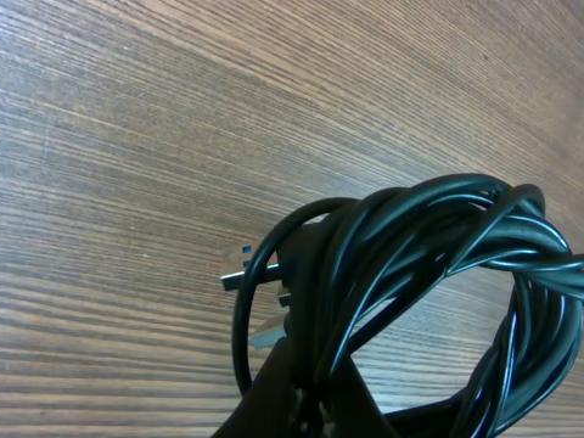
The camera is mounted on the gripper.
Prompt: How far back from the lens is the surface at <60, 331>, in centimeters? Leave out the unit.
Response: 18.8

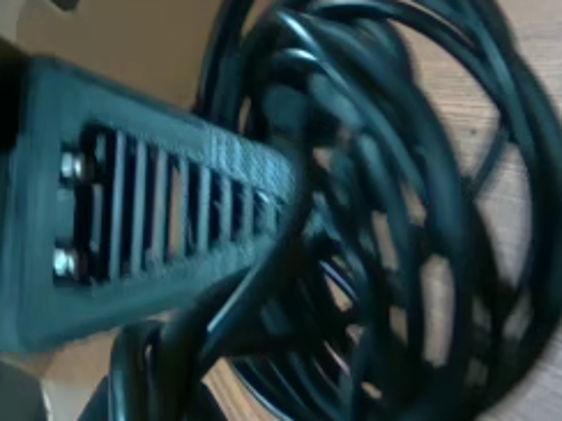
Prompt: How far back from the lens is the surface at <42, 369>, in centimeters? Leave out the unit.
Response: 92.9

